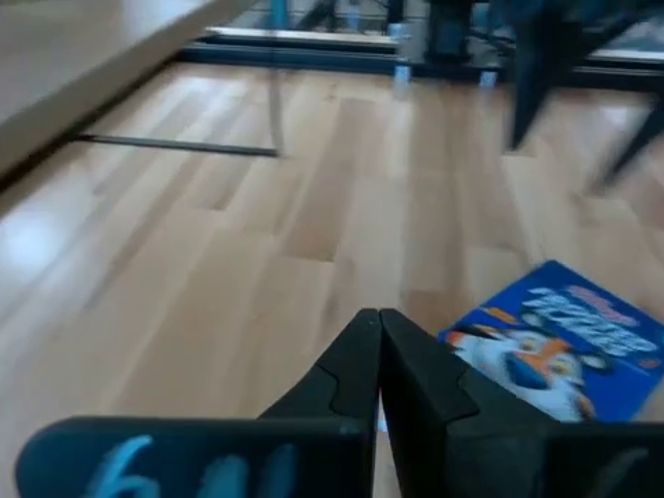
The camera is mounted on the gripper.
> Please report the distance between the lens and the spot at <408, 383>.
I'd estimate 3.0 in.
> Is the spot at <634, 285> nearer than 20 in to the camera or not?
Yes
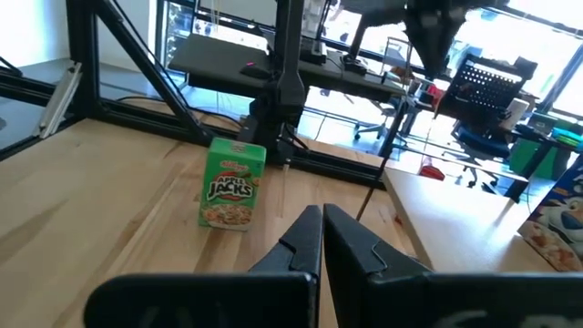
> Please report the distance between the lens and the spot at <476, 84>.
I'd estimate 81.7 in.
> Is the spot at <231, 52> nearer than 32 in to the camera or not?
No
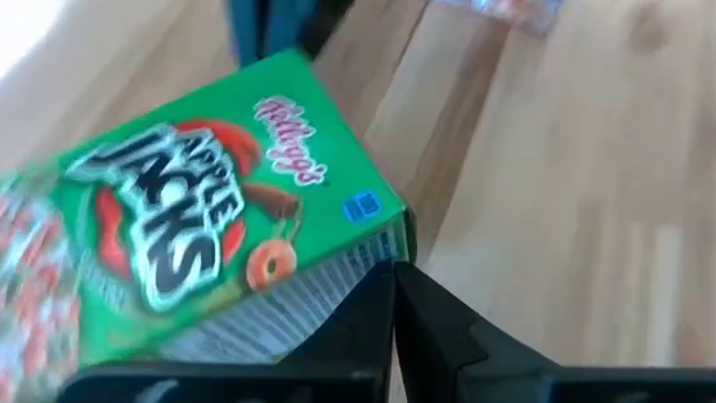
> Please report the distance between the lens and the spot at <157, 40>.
I'd estimate 8.2 in.
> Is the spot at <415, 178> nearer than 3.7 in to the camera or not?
No
